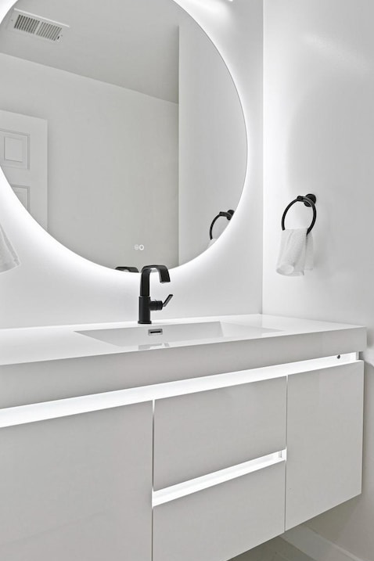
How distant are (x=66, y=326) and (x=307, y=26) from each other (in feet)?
4.86

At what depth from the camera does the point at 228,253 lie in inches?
75.0

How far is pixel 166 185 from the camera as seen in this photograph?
5.60ft

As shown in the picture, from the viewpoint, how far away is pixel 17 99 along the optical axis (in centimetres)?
139

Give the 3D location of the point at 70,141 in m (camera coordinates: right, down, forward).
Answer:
(-0.39, -0.46, 1.49)

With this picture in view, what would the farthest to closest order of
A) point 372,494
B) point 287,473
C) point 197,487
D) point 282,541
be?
point 282,541, point 372,494, point 287,473, point 197,487

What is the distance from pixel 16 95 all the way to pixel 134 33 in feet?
1.70

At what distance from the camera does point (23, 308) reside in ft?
4.62

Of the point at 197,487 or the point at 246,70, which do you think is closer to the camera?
the point at 197,487

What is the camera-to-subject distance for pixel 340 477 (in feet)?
4.98

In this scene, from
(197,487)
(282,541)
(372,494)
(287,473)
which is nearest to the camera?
(197,487)

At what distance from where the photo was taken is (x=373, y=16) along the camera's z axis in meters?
1.57

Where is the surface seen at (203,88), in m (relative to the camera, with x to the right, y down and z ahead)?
(0.07, -0.76, 1.81)

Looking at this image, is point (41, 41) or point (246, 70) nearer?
point (41, 41)

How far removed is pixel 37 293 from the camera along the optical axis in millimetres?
1429

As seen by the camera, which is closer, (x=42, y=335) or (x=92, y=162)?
(x=42, y=335)

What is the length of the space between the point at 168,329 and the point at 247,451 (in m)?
0.49

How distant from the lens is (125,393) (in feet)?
3.43

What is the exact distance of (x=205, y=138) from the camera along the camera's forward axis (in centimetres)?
182

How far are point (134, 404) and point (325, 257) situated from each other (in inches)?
40.5

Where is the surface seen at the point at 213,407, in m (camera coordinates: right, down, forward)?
(0.07, 0.32, 1.15)

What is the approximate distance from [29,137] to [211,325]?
883mm

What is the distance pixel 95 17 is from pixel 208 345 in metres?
1.19
